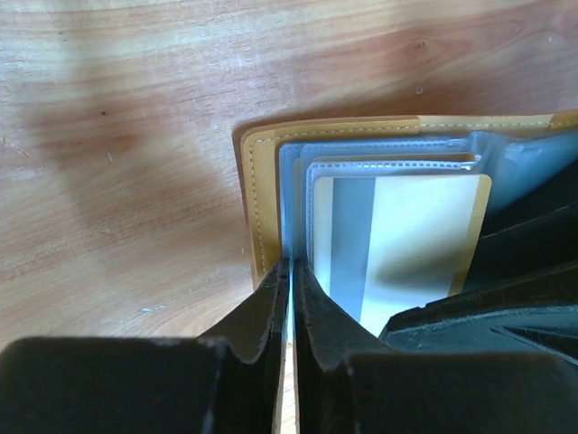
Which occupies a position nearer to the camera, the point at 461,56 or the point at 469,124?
the point at 469,124

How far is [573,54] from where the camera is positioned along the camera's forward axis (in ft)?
0.567

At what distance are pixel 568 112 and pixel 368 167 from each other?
2.79 inches

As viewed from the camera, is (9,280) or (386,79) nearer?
(9,280)

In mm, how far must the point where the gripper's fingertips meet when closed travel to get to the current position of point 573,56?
159

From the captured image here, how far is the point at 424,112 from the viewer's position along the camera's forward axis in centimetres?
15.1

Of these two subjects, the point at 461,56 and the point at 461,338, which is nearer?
the point at 461,338

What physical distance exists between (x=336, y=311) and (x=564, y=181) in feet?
0.297

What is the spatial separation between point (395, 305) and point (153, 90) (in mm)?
107

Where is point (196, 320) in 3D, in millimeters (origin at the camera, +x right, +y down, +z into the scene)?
(-35, 40, 149)

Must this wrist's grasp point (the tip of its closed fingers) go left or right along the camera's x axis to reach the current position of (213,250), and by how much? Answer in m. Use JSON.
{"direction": "left", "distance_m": 0.027}

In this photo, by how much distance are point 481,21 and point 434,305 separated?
4.14 inches

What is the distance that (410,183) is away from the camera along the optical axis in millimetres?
117

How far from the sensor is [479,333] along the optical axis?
118mm

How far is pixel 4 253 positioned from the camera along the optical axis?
10.9 centimetres

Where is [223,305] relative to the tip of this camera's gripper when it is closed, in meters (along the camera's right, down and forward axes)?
(-0.025, 0.015, 0.003)

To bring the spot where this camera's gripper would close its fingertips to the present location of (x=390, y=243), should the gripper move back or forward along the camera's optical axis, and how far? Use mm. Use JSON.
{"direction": "back", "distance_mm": 20}

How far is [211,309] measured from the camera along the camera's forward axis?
0.493 feet

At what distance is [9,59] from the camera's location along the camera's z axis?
0.091 metres

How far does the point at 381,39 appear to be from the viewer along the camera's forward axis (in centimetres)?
12.9

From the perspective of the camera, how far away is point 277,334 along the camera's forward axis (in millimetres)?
79

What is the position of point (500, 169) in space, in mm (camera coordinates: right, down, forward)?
(69, -15, 126)

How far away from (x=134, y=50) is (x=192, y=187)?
42 mm

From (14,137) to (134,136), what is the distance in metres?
0.028

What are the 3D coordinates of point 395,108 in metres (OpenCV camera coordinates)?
(0.039, -0.040, 0.144)
